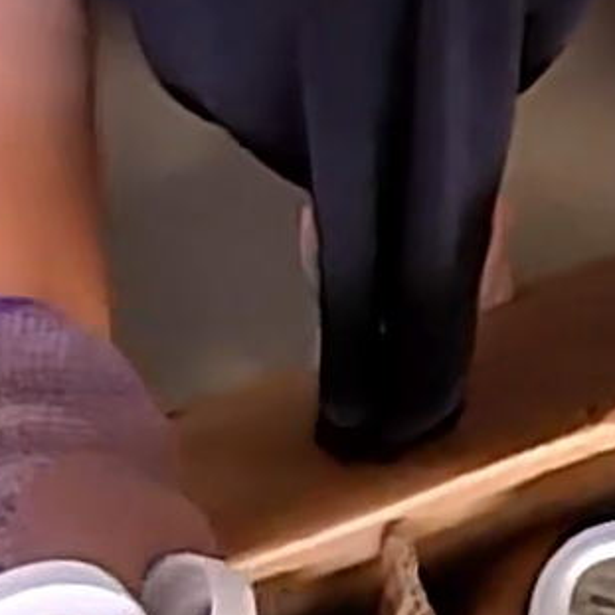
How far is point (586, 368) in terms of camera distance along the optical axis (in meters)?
0.698

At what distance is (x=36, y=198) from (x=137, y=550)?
3.92 inches

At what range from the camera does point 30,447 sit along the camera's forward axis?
1.062ft

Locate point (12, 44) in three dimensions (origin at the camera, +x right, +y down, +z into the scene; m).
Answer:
(-0.077, -0.069, 0.384)

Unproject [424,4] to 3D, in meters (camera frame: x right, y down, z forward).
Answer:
(0.020, -0.053, 0.255)

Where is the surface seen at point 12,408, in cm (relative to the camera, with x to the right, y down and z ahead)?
(-6.5, 2.2, 32.7)

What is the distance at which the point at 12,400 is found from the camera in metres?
0.332

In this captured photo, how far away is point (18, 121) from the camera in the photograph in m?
0.374

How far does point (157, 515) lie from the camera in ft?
1.056

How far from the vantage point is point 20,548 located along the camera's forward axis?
0.301m

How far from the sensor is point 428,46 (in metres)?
0.264

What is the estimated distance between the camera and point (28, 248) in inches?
14.18

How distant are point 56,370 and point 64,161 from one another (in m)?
0.067

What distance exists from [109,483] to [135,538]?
14 millimetres

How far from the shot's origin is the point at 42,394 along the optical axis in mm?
335
